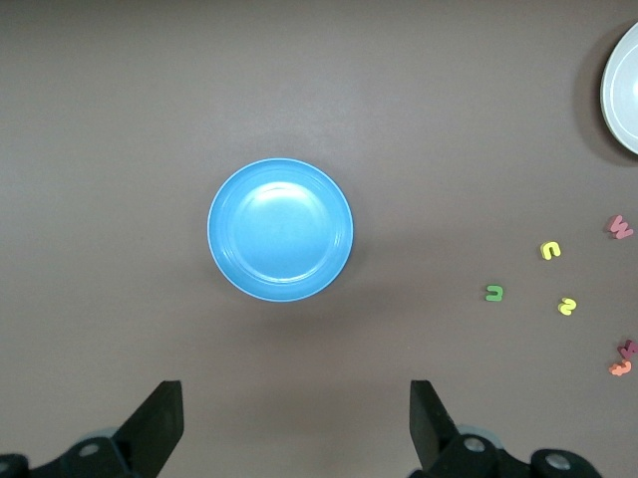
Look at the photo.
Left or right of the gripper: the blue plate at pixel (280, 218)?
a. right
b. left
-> b
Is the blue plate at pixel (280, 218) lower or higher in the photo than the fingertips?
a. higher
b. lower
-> a
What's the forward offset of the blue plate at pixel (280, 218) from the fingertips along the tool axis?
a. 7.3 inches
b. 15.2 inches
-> b
